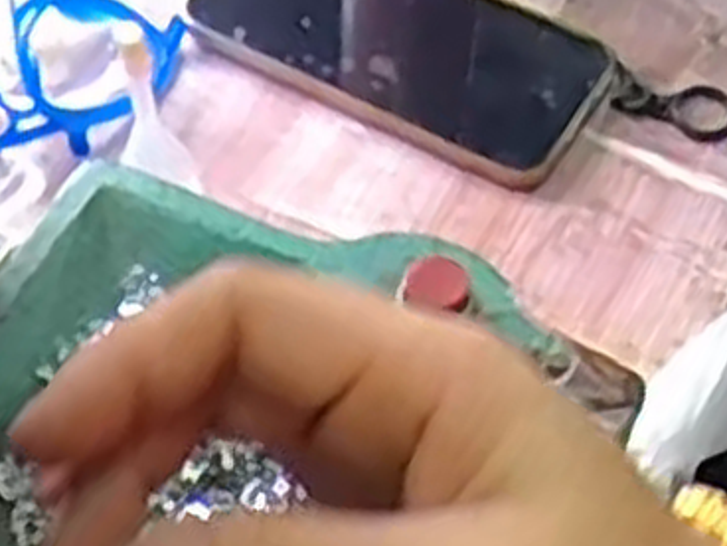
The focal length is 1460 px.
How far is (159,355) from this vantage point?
0.804 feet

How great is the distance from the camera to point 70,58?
23.02 inches

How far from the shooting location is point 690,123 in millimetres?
563

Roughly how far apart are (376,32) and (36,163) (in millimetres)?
143

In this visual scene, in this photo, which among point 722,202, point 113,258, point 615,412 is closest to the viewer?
point 615,412

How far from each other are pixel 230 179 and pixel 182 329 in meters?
0.309

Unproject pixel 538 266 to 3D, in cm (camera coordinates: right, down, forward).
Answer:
(6.3, -0.2, 52.6)

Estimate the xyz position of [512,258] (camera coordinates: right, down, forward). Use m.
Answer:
(0.054, -0.005, 0.530)

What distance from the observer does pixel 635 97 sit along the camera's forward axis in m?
0.567

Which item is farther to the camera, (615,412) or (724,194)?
(724,194)

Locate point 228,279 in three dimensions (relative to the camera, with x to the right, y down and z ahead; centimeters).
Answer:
(-2.3, 0.1, 24.8)

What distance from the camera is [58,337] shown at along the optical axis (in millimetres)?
433

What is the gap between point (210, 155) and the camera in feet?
1.833

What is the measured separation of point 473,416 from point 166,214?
0.751ft

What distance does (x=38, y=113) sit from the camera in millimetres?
545

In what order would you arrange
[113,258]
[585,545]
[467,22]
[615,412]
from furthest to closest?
[467,22]
[113,258]
[615,412]
[585,545]

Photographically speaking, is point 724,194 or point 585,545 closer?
point 585,545

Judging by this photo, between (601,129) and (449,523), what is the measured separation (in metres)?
0.346

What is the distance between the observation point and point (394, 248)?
1.455ft

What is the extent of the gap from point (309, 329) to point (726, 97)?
1.186ft

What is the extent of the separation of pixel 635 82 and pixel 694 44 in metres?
0.039

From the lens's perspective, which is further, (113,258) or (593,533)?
(113,258)

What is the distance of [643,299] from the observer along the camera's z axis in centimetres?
51.8
